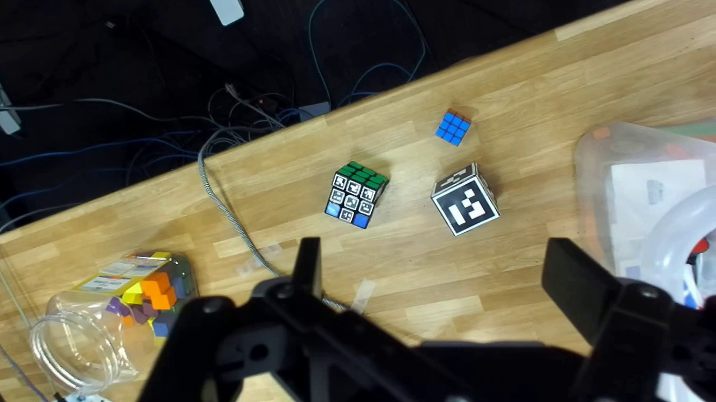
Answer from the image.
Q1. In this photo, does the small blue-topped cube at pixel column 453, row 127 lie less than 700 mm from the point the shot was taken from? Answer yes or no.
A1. yes

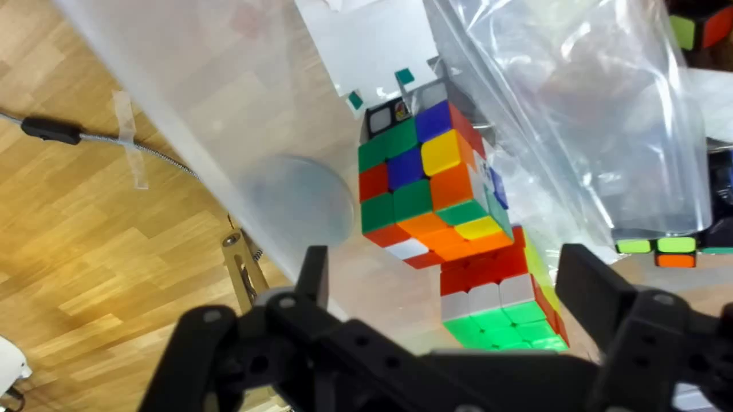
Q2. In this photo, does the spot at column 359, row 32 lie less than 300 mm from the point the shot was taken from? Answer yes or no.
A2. yes

